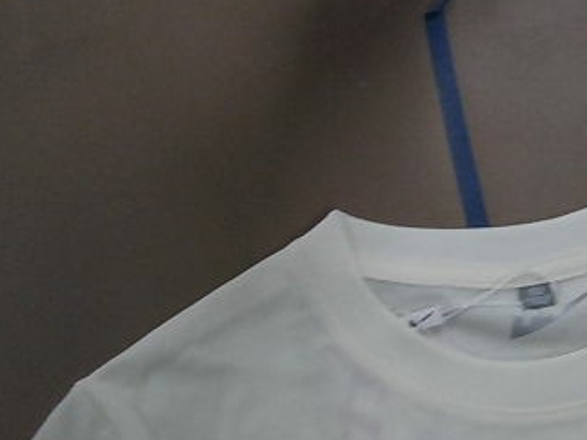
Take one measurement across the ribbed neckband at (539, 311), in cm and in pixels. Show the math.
Actual span ≈ 8.5 cm
Opposite edges: (523, 224), (559, 415)
Span in pixels = √((559 - 523)² + (415 - 224)²) = 194 px
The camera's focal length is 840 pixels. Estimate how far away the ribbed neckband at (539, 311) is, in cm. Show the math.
Distance = focal length · actual span / span in pixels = 840 · 8.5 / 194 = 36.8 cm
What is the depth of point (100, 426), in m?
0.362
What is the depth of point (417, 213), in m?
0.386
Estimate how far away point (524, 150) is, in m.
0.392
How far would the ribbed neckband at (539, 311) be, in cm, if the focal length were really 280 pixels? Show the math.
Distance = focal length · actual span / span in pixels = 280 · 8.5 / 194 = 12.3 cm
